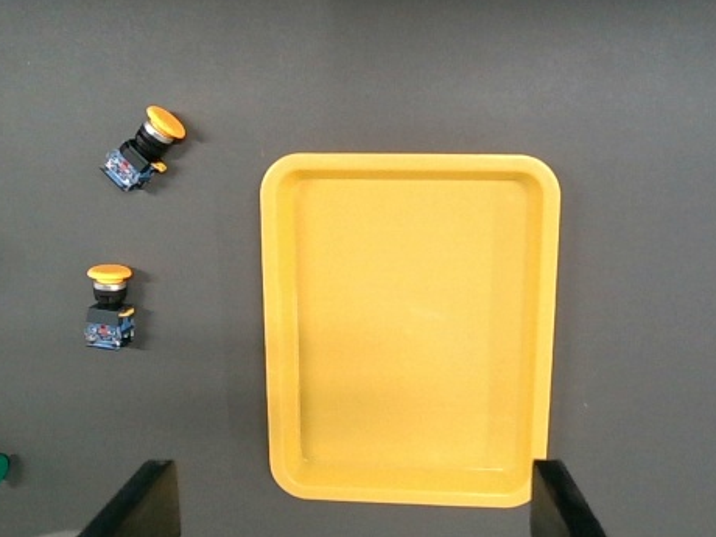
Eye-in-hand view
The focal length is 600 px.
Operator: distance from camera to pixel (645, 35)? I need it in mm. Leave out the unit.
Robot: 513
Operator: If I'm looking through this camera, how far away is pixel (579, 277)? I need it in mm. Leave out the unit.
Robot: 558
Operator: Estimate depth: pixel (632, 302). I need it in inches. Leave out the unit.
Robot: 21.9
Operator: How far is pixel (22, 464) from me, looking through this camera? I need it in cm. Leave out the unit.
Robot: 67.0
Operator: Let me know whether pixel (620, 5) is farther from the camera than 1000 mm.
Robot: no
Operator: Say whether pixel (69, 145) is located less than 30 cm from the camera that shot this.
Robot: no
